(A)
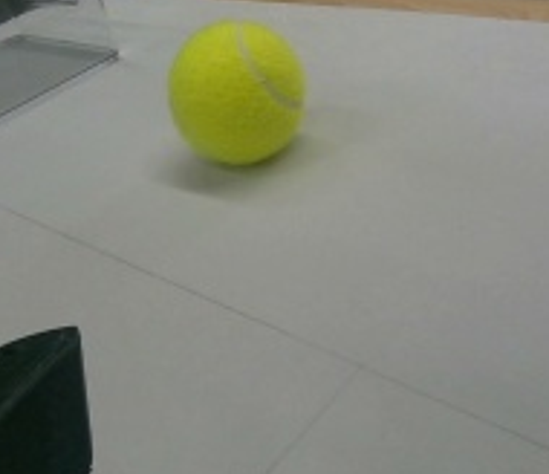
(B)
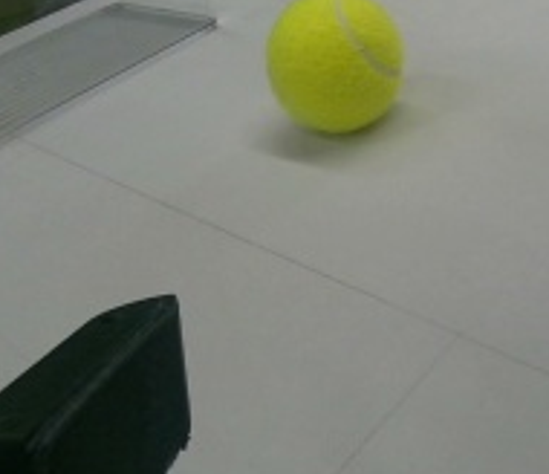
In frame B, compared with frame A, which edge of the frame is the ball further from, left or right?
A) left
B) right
A
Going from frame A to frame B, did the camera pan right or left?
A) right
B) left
B
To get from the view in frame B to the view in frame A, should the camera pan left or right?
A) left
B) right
B
